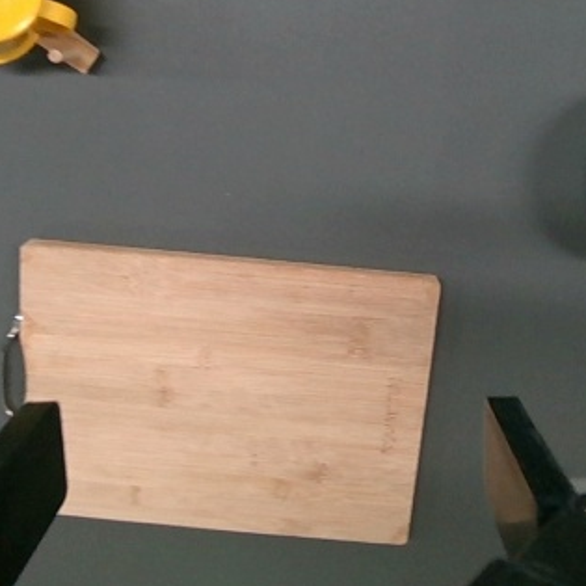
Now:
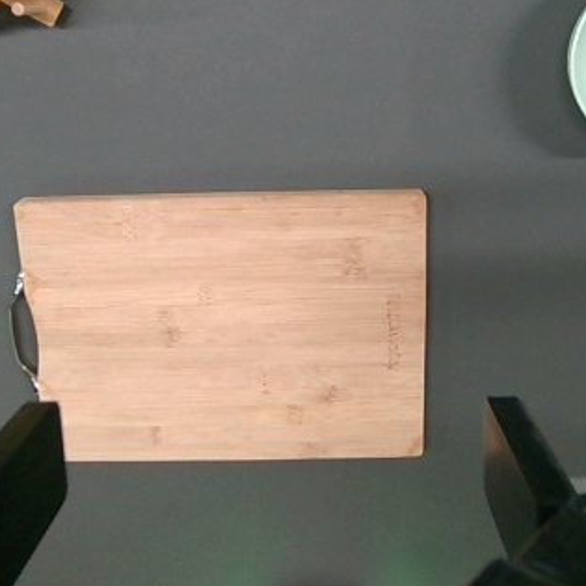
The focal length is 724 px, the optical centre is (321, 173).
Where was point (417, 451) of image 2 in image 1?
[401, 539]
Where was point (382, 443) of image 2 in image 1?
[366, 528]
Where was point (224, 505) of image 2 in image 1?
[196, 573]
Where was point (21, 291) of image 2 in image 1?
[16, 334]
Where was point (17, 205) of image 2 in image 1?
[25, 247]
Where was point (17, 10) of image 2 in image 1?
[54, 56]
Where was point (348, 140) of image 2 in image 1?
[368, 219]
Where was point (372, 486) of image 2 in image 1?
[351, 570]
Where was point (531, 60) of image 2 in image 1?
[559, 160]
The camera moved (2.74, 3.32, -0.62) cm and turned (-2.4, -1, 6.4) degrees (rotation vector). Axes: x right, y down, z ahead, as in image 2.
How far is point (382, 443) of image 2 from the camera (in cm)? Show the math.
In image 1: (366, 528)
Lens distortion: small
Without the rotation = (366, 528) rotated by (2.4, 1, -6.4) degrees = (415, 484)
Shift in y = 484 - 443 = 41 px
Pixels from centre = 484 - 173 = 311 px
Depth = (focal length * move down - pixels from centre * move ahead) / shift = (724 * 3.32 - 311 * (-0.62)) / 41 = (2403.68 - (-192.82)) / 41 = 2596.5 / 41 = 63.3 cm
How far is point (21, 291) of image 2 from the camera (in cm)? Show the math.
In image 1: (16, 334)
Lens distortion: small
Without the rotation = (16, 334) rotated by (2.4, 1, -6.4) degrees = (51, 333)
Shift in y = 333 - 291 = 42 px
Pixels from centre = 333 - 173 = 160 px
Depth = (focal length * move down - pixels from centre * move ahead) / shift = (724 * 3.32 - 160 * (-0.62)) / 42 = (2403.68 - (-99.2)) / 42 = 2502.88 / 42 = 59.6 cm
